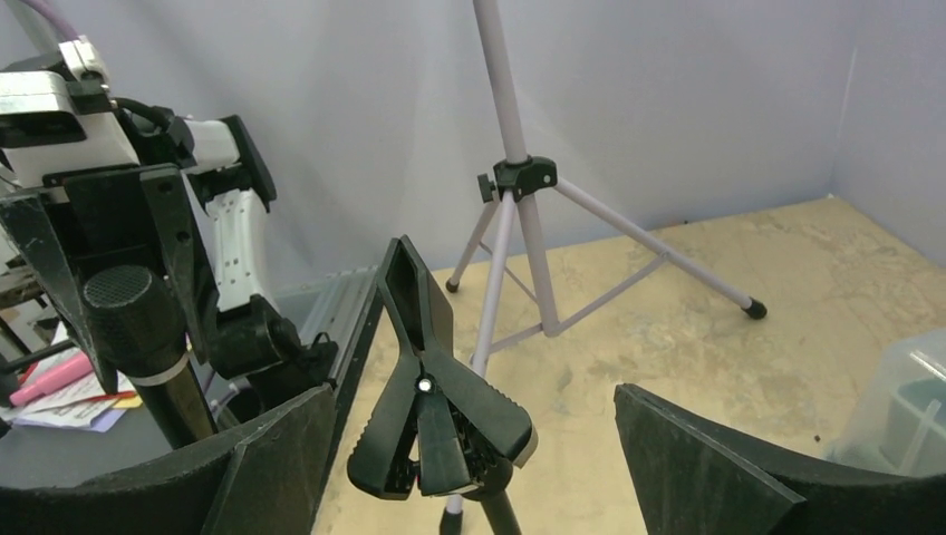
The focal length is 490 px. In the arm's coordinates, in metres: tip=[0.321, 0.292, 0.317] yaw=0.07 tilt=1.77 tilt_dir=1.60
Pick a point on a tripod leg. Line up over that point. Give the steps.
Tripod leg: pixel (582, 200)
Spot straight below the gripper: (473, 392)
Offset right in the picture ≈ 0.088 m
Offset up in the picture ≈ 0.325 m
Picture right, in the arm's axes = (cos(yaw), sin(yaw)) = (cos(0.07), sin(0.07)) = (0.998, 0.070)
Picture up, in the arm's axes = (-sin(yaw), cos(yaw)) = (-0.070, 0.998)
Move = offset right × picture right + offset up × picture up = 0.088 × (0.998, 0.070) + 0.325 × (-0.070, 0.998) = (0.065, 0.331) m
Target = tip + move = (0.321, 0.292) + (0.065, 0.331) = (0.386, 0.623) m
Distance to move = √(0.065² + 0.331²) = 0.337 m
Lined up before moving (within 0.02 m)? 0.337 ≥ 0.02, so no
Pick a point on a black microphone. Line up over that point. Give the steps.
Black microphone: pixel (136, 314)
Spot straight below the gripper: (473, 392)
Offset right in the picture ≈ -0.189 m
Offset up in the picture ≈ 0.108 m
Picture right, in the arm's axes = (cos(yaw), sin(yaw)) = (cos(0.07), sin(0.07)) = (0.998, 0.070)
Picture up, in the arm's axes = (-sin(yaw), cos(yaw)) = (-0.070, 0.998)
Move = offset right × picture right + offset up × picture up = -0.189 × (0.998, 0.070) + 0.108 × (-0.070, 0.998) = (-0.196, 0.095) m
Target = tip + move = (0.321, 0.292) + (-0.196, 0.095) = (0.125, 0.387) m
Distance to move = √((-0.196)² + 0.095²) = 0.218 m
Lined up before moving (within 0.02 m)? 0.218 ≥ 0.02, so no
